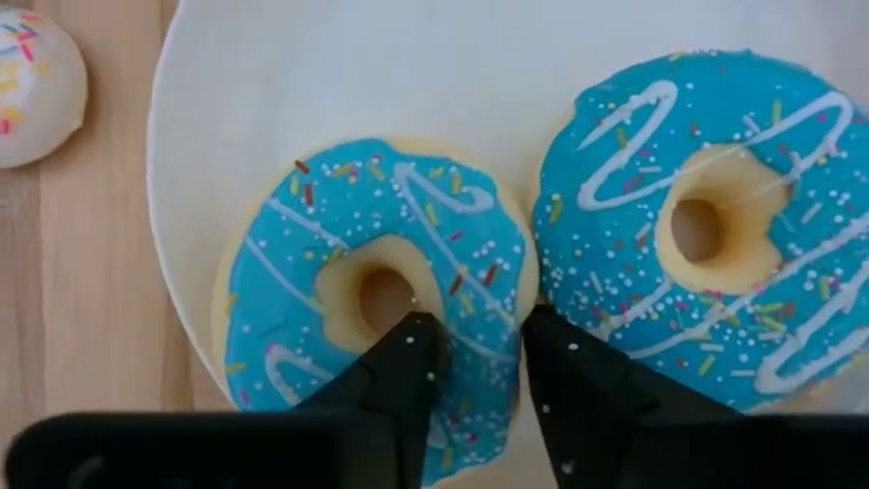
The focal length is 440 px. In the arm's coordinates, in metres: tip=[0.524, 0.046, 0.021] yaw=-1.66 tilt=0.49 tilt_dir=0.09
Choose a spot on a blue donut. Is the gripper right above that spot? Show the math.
Blue donut: pixel (750, 345)
Where the gripper would land: (479, 321)
Error right in the image ≈ 0.056 m
Error up in the image ≈ -0.004 m
Image right, in the arm's axes = (cos(yaw), sin(yaw)) = (cos(-1.66), sin(-1.66)) = (-0.089, -0.996)
Image up, in the arm's axes = (-sin(yaw), cos(yaw)) = (0.996, -0.089)
Move = error right × image right + error up × image up = 0.056 × (-0.089, -0.996) + (-0.004) × (0.996, -0.089) = (-0.009, -0.055) m
New position = tip + move = (0.524, 0.046) + (-0.009, -0.055) = (0.515, -0.009) m
Length of the move = √((-0.009)² + (-0.055)²) = 0.056 m
Lined up (within 0.02 m)? 0.056 ≥ 0.02, so no
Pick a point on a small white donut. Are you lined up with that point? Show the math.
Small white donut: pixel (44, 75)
Where the gripper would land: (479, 321)
Error right in the image ≈ -0.137 m
Error up in the image ≈ 0.075 m
Image right, in the arm's axes = (cos(yaw), sin(yaw)) = (cos(-1.66), sin(-1.66)) = (-0.089, -0.996)
Image up, in the arm's axes = (-sin(yaw), cos(yaw)) = (0.996, -0.089)
Move = error right × image right + error up × image up = -0.137 × (-0.089, -0.996) + 0.075 × (0.996, -0.089) = (0.087, 0.130) m
New position = tip + move = (0.524, 0.046) + (0.087, 0.130) = (0.611, 0.176) m
Length of the move = √(0.087² + 0.130²) = 0.156 m
Lined up (within 0.02 m)? 0.156 ≥ 0.02, so no
